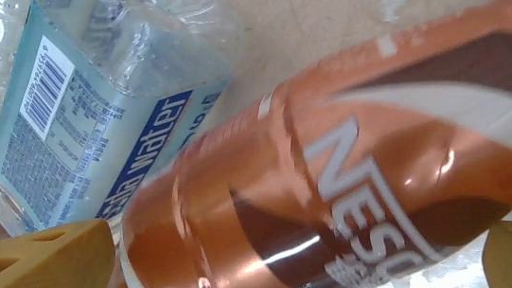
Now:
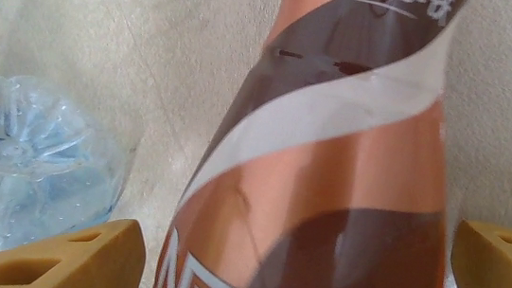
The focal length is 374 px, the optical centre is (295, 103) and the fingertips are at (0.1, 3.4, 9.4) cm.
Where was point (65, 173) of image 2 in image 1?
[194, 34]
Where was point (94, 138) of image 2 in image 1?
[218, 11]
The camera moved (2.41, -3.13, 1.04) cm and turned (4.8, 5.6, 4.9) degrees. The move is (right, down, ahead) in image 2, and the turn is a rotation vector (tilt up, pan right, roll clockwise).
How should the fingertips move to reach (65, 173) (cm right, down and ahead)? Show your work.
Match in image 1: (194, 34)
Lens distortion: small
With the camera's turn undone = (194, 34) rotated by (-4.8, -5.6, -4.9) degrees = (151, 75)
Shift in y = 75 − 173 = -98 px
Pixels from centre = 75 − 103 = -28 px
Depth = (focal length × move down − pixels from centre × move ahead) / shift = (374 × (-3.13) − (-28) × 1.04) / (-98) = (-1170.62 − (-29.12)) / (-98) = -1141.5 / (-98) = 11.6 cm
Right of the camera = (x − centre x) × depth / focal length = (65 − 295) × 11.6 / 374 = -7.1 cm
Down from the camera = (y − centre y) × depth / focal length = (173 − 103) × 11.6 / 374 = 2.2 cm
Offset = (right, down, depth) − fingertips = (-7.1, 2.2, 11.6) − (0.1, 3.4, 9.4) = (-7.2, -1.2, 2.2) cm
Is that point where the fingertips would close? no
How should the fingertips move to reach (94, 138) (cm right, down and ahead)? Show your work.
Match in image 1: (218, 11)
Lens distortion: small
With the camera's turn undone = (218, 11) rotated by (-4.8, -5.6, -4.9) degrees = (174, 50)
Shift in y = 50 − 138 = -88 px
Pixels from centre = 50 − 103 = -53 px
Depth = (focal length × move down − pixels from centre × move ahead) / shift = (374 × (-3.13) − (-53) × 1.04) / (-88) = (-1170.62 − (-55.12)) / (-88) = -1115.5 / (-88) = 12.7 cm
Right of the camera = (x − centre x) × depth / focal length = (94 − 295) × 12.7 / 374 = -6.8 cm
Down from the camera = (y − centre y) × depth / focal length = (138 − 103) × 12.7 / 374 = 1.2 cm
Offset = (right, down, depth) − fingertips = (-6.8, 1.2, 12.7) − (0.1, 3.4, 9.4) = (-6.9, -2.2, 3.3) cm
Is that point where the fingertips would close? no
